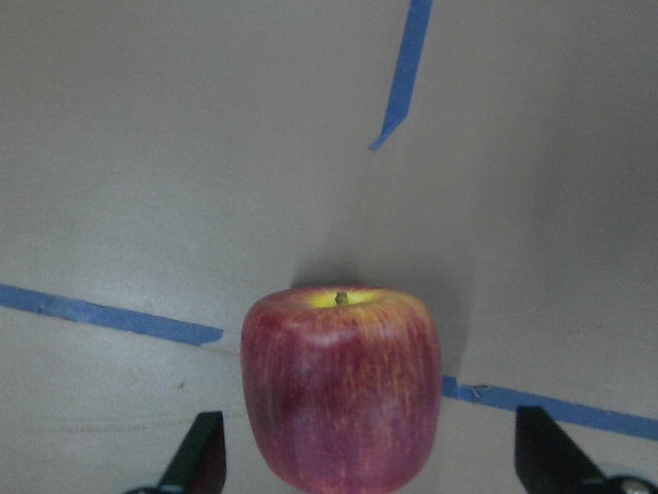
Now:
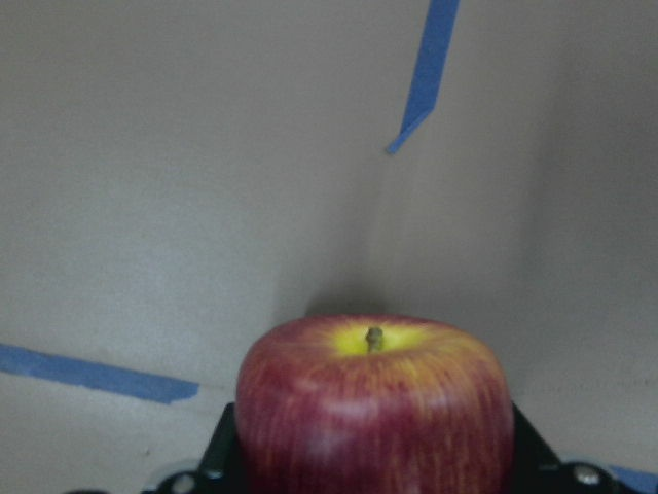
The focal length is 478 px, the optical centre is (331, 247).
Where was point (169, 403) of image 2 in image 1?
[199, 345]
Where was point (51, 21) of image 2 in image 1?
[111, 45]
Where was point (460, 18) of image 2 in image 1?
[427, 46]
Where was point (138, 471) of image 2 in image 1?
[173, 400]
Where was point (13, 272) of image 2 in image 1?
[78, 240]
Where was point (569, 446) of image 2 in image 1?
[513, 380]
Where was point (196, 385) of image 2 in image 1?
[221, 331]
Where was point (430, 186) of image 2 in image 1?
[404, 175]
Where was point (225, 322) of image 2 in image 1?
[244, 281]
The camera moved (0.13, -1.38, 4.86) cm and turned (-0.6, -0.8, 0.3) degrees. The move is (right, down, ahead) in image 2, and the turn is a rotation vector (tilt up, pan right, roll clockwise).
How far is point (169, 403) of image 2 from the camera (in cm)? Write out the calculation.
In image 1: (199, 345)
Lens distortion: small
With the camera's turn undone = (199, 345) rotated by (0.6, 0.8, -0.3) degrees = (207, 340)
Shift in y = 340 - 403 = -63 px
Pixels from centre = 340 - 247 = 93 px
Depth = (focal length × move down - pixels from centre × move ahead) / shift = (478 × (-1.38) - 93 × 4.86) / (-63) = (-659.64 - 451.98) / (-63) = -1111.62 / (-63) = 17.6 cm
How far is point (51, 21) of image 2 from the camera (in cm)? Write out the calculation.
In image 1: (111, 45)
Lens distortion: small
With the camera's turn undone = (111, 45) rotated by (0.6, 0.8, -0.3) degrees = (117, 42)
Shift in x = 117 - 51 = 66 px
Pixels from centre = 117 - 331 = -214 px
Depth = (focal length × move right - pixels from centre × move ahead) / shift = (478 × 0.13 - (-214) × 4.86) / 66 = (62.14 - (-1040.04)) / 66 = 1102.18 / 66 = 16.7 cm
